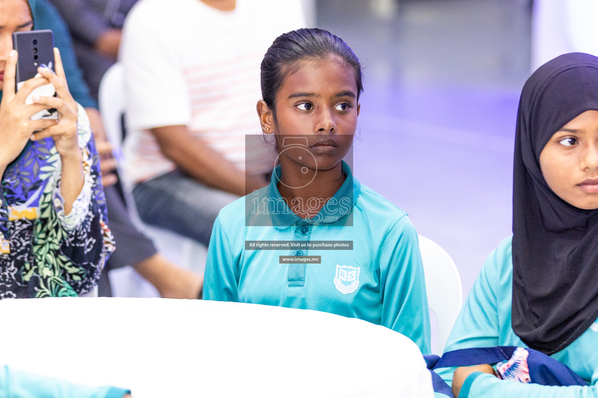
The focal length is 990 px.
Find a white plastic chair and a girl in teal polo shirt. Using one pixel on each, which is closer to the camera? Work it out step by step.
White plastic chair: pixel (159, 236), depth ≈ 226.6 cm
Girl in teal polo shirt: pixel (318, 205), depth ≈ 164.2 cm
Depths: 164.2 < 226.6
Answer: girl in teal polo shirt
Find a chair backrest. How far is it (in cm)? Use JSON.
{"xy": [440, 287], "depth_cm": 175.4}
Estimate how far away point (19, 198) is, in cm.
178.6
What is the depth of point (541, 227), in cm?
149.4
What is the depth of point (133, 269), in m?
2.264
